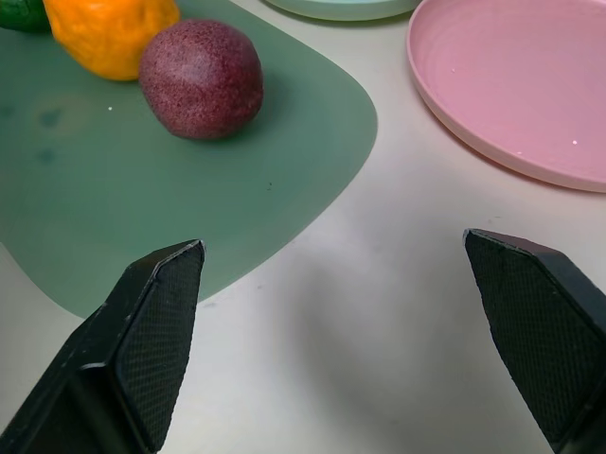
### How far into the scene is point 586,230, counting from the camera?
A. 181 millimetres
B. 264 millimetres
A

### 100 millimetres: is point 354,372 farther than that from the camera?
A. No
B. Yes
B

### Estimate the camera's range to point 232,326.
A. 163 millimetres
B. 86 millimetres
A

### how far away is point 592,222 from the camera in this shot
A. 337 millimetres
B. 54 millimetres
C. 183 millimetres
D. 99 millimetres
C

